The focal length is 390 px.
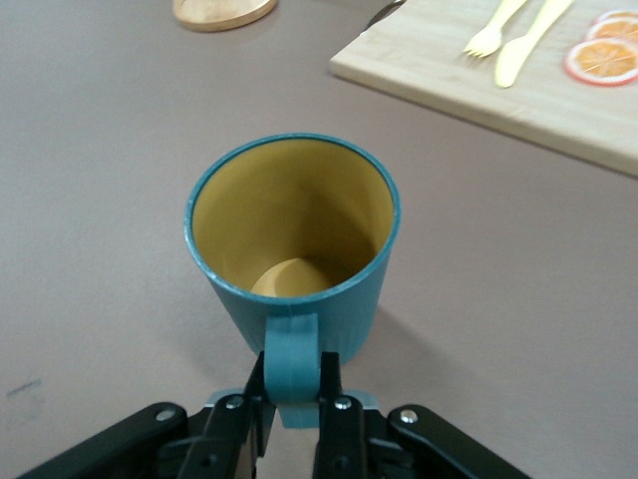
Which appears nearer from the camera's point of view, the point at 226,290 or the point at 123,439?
the point at 123,439

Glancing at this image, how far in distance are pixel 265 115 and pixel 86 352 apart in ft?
0.811

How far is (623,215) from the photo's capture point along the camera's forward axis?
25.9 centimetres

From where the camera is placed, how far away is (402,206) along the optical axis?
28.5 cm

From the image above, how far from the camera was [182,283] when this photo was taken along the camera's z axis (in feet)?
0.874

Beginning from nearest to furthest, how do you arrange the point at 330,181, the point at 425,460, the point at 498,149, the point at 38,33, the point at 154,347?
the point at 425,460, the point at 330,181, the point at 154,347, the point at 498,149, the point at 38,33

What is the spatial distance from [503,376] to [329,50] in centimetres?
36.7

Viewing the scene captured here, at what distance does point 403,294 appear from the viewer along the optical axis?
0.800 ft

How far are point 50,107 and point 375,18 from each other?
1.236 ft

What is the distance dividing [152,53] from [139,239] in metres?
0.291

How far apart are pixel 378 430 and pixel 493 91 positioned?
0.309 m

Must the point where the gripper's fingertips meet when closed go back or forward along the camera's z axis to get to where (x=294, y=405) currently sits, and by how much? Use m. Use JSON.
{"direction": "back", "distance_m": 0.031}

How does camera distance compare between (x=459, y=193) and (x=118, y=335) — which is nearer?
(x=118, y=335)

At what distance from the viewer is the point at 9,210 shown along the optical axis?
0.329 meters

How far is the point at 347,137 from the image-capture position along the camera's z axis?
33.5 cm

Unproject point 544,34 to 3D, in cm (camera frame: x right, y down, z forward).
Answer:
(21.2, -19.9, 36.5)

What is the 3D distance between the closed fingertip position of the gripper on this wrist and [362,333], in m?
0.043

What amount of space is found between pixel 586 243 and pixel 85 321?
1.101ft

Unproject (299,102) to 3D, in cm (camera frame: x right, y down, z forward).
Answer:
(-2.2, -13.7, 37.3)

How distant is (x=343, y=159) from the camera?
0.568 feet

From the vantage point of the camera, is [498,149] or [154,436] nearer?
[154,436]

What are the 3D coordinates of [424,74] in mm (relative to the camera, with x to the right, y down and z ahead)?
(93, -154, 350)

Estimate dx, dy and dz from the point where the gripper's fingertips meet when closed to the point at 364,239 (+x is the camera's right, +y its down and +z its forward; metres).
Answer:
(0.033, -0.065, 0.039)

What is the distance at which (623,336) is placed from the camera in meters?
0.214

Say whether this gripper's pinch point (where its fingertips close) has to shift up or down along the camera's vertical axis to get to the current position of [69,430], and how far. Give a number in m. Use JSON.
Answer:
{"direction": "down", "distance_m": 0.044}

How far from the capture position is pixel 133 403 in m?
0.222

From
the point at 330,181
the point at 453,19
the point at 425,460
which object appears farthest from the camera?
the point at 453,19
